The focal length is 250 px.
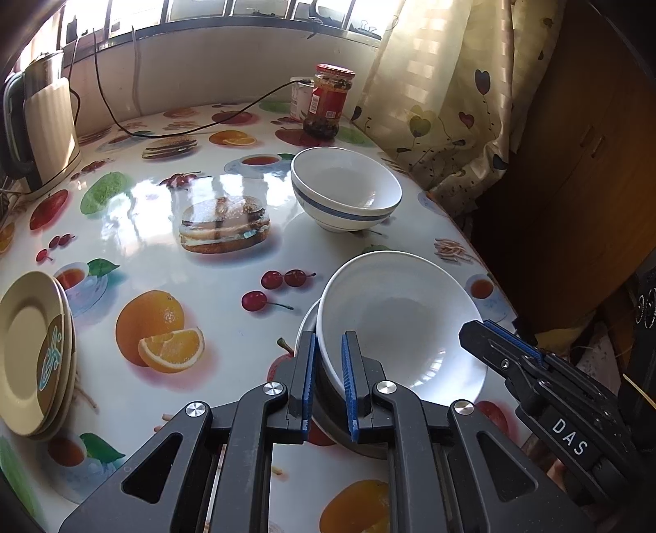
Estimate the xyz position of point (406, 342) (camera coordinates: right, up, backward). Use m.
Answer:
(0.052, -0.044, -0.154)

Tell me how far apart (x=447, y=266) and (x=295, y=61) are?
0.552 m

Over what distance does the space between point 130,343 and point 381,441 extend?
0.187m

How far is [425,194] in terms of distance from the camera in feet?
1.193

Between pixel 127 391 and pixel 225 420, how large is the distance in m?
0.134

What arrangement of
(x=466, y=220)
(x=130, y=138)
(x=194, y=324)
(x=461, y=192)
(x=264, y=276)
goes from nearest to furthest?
(x=194, y=324) → (x=264, y=276) → (x=130, y=138) → (x=461, y=192) → (x=466, y=220)

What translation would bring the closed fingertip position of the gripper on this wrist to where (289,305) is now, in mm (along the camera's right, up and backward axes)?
(-29, 10, -72)

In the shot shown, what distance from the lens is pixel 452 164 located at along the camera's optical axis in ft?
1.751

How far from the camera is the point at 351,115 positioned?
21.03 inches

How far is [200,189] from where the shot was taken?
0.258 metres

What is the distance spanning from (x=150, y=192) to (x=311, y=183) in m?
0.197

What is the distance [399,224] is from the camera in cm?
29.8

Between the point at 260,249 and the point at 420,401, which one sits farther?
the point at 260,249

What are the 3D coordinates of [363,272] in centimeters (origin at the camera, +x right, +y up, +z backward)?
(2.3, 0.2, -15.1)

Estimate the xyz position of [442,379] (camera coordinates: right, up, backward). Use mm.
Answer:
(74, -67, -138)

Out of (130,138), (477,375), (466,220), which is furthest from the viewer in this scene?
(466,220)

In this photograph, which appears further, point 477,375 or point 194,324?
point 194,324

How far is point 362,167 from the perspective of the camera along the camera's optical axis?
0.260m

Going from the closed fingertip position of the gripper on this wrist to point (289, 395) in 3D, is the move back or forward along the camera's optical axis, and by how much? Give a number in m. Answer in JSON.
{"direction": "back", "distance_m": 0.054}

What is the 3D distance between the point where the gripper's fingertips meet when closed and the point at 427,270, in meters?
0.081

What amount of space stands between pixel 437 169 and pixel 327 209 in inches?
18.41

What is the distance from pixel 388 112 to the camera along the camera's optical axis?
476 mm

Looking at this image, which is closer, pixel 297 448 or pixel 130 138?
pixel 297 448

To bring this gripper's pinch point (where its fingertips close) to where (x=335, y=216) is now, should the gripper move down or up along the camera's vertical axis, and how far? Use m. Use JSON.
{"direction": "up", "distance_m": 0.084}

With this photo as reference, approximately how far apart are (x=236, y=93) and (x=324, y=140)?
0.907 ft

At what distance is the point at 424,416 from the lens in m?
0.064

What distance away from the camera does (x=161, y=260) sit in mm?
194
